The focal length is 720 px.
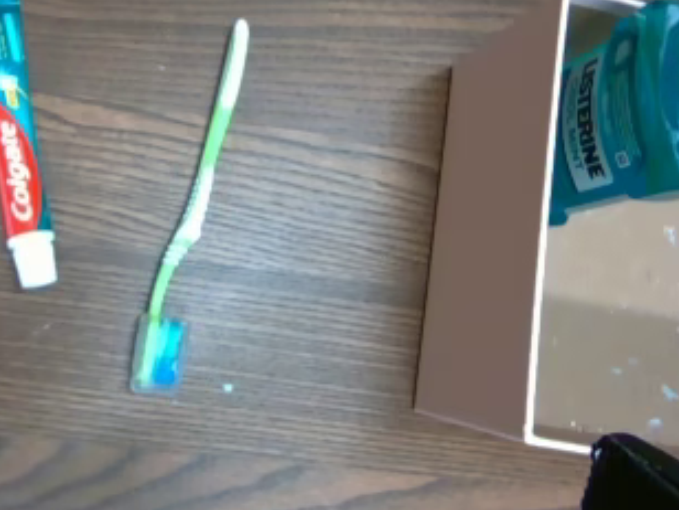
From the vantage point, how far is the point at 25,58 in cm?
32.0

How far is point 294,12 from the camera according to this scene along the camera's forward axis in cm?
37.4

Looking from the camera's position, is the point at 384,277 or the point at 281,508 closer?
the point at 281,508

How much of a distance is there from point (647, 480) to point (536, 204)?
214mm

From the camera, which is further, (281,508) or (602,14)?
(281,508)

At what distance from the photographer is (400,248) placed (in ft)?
1.25

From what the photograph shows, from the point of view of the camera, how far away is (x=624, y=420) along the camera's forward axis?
0.41m

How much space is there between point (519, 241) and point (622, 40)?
0.09 metres

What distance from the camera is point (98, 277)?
33.0cm

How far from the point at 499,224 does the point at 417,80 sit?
0.366 ft

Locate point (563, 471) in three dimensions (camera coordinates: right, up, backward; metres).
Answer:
(0.113, -0.111, -0.395)

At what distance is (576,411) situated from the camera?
40.0 cm

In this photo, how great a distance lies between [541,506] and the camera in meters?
0.39

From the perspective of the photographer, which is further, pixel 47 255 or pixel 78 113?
pixel 78 113

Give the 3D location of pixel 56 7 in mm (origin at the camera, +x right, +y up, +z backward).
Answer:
(-141, 123, -335)

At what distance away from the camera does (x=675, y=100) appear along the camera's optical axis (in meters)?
0.27

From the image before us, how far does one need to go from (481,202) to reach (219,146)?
0.13 meters

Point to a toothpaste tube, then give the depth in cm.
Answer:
[5, 137], 30.3 cm
